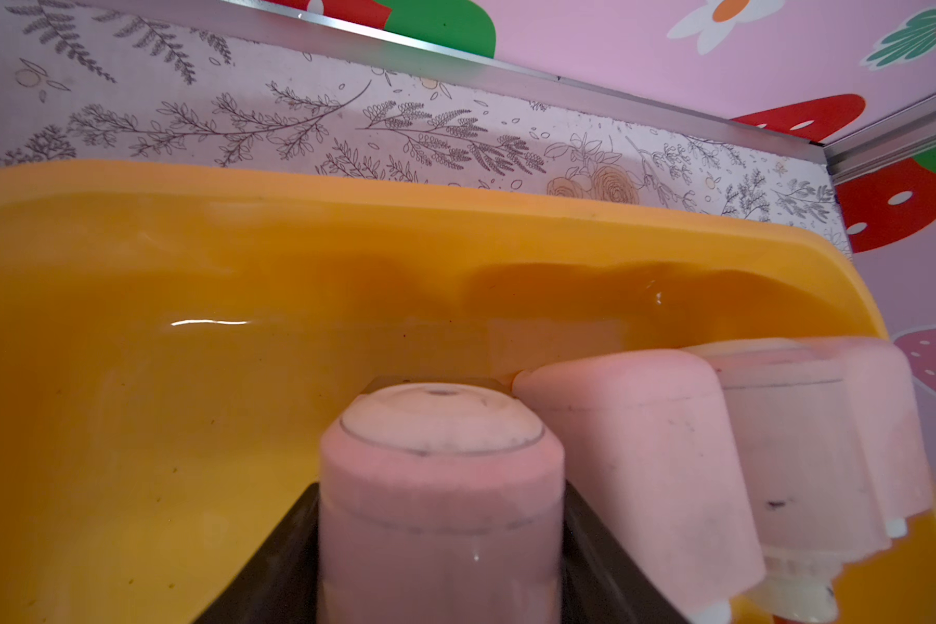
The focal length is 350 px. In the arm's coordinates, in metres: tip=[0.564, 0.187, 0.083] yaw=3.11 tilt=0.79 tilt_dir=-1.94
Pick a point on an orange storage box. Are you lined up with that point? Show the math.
Orange storage box: pixel (99, 378)
Where the gripper would land if it went straight down: (432, 506)
Error right in the image ≈ -0.107 m
Error up in the image ≈ 0.032 m
Image right, in the arm's axes = (cos(yaw), sin(yaw)) = (cos(3.11), sin(3.11)) = (-1.000, 0.032)
Image up, in the arm's axes = (-sin(yaw), cos(yaw)) = (-0.032, -1.000)
Move = error right · image right + error up · image up = -0.107 · (-1.000, 0.032) + 0.032 · (-0.032, -1.000) = (0.106, -0.035) m
Goal = tip + move = (0.564, 0.187) + (0.106, -0.035) = (0.670, 0.152) m
Distance to move = √(0.106² + (-0.035)²) = 0.112 m
Lined up (within 0.02 m)? 0.112 ≥ 0.02, so no
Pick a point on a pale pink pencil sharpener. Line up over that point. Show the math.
Pale pink pencil sharpener: pixel (440, 470)
Where the gripper would land if it went straight down: (432, 506)
Error right in the image ≈ -0.011 m (measured in the arm's xy plane; from this camera angle, the point appears right of the landing spot)
Error up in the image ≈ 0.014 m
Image right, in the arm's axes = (cos(yaw), sin(yaw)) = (cos(3.11), sin(3.11)) = (-1.000, 0.032)
Image up, in the arm's axes = (-sin(yaw), cos(yaw)) = (-0.032, -1.000)
Move = error right · image right + error up · image up = -0.011 · (-1.000, 0.032) + 0.014 · (-0.032, -1.000) = (0.011, -0.014) m
Goal = tip + move = (0.564, 0.187) + (0.011, -0.014) = (0.575, 0.173) m
Distance to move = √(0.011² + (-0.014)²) = 0.018 m
Lined up before the move (within 0.02 m)? 0.018 < 0.02, so yes
